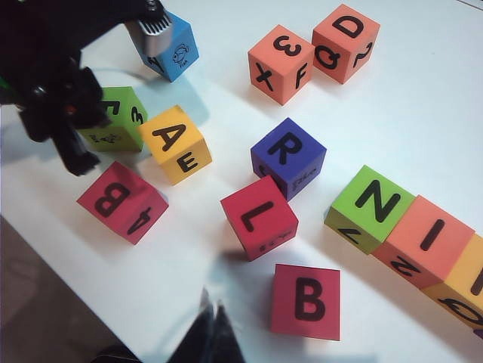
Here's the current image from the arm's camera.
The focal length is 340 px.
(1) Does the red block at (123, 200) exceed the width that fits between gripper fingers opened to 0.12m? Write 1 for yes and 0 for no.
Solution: 0
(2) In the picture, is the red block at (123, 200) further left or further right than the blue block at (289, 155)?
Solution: left
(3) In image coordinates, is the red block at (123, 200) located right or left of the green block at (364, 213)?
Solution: left
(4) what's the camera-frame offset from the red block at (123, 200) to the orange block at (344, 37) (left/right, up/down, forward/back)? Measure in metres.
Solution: right by 0.214m; up by 0.168m; forward by 0.054m
